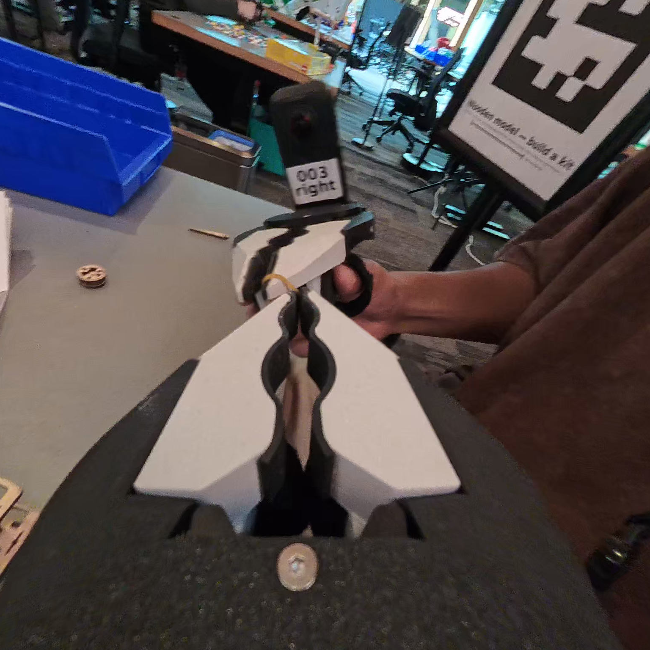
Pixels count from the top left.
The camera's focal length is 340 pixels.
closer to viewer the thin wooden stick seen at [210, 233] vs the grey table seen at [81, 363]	the grey table
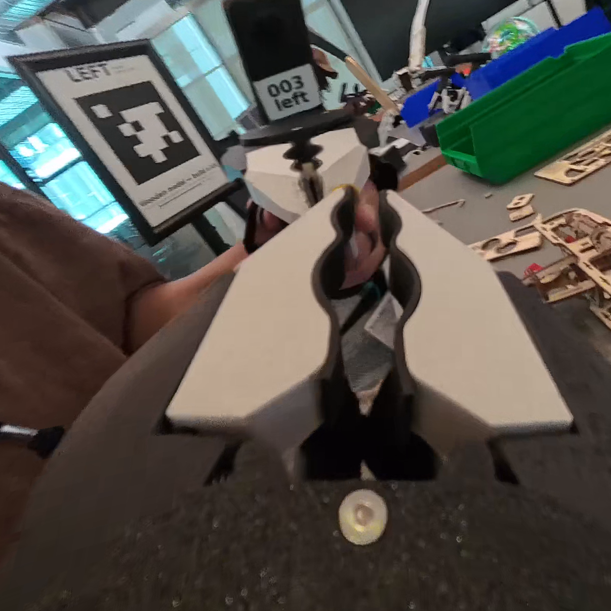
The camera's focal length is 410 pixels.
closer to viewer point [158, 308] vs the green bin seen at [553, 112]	point [158, 308]
